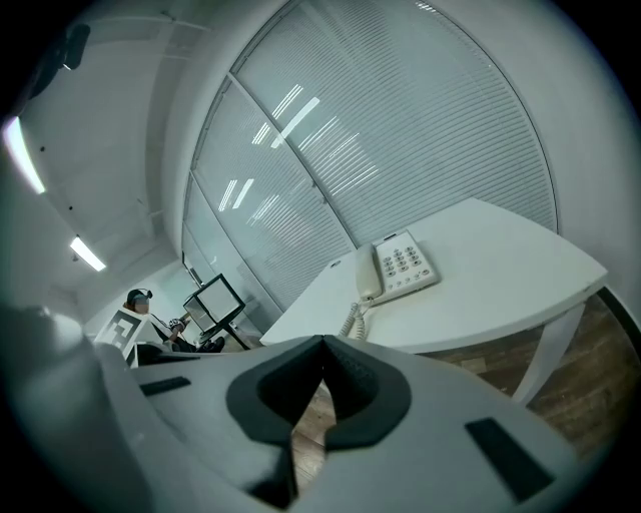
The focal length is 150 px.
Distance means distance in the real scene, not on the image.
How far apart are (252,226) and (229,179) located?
44.5cm

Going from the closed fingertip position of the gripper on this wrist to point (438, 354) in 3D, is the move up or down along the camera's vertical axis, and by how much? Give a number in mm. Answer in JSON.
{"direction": "down", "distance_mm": 87}

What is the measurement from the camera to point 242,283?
1743mm

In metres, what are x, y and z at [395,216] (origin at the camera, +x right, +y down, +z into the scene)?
(0.363, -0.198, 0.698)

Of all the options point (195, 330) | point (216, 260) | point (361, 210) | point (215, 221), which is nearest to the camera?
point (361, 210)

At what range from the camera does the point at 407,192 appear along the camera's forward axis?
24.36 inches

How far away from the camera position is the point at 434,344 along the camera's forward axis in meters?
0.163

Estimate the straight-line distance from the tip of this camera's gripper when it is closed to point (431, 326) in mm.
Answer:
194

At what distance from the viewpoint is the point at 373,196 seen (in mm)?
701

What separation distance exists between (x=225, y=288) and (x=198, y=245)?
1.099 metres

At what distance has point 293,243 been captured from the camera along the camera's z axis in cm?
105.8

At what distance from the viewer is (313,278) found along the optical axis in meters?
1.132

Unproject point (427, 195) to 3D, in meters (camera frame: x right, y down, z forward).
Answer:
(0.478, -0.277, 0.582)

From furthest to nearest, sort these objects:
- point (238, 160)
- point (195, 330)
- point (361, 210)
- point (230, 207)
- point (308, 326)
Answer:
point (195, 330) → point (230, 207) → point (238, 160) → point (361, 210) → point (308, 326)

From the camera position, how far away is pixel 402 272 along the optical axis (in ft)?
0.989

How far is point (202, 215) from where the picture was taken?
4.975 feet

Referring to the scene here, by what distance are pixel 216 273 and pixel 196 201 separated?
3.611 feet

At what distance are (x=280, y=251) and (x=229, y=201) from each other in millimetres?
663

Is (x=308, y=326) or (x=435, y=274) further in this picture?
(x=308, y=326)

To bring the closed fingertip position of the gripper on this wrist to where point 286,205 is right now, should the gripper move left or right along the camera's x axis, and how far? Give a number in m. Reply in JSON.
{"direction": "left", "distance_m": 0.218}

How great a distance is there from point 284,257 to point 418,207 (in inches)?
37.16

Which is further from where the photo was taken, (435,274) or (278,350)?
(435,274)

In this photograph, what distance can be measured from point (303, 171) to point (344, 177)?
0.223 meters

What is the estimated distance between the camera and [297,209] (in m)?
0.911

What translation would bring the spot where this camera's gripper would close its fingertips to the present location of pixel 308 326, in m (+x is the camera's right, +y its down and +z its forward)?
(-0.029, 0.136, 0.284)

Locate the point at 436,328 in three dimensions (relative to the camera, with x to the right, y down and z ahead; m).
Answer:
(0.166, 0.104, 0.177)

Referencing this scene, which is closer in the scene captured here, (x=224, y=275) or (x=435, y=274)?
(x=435, y=274)
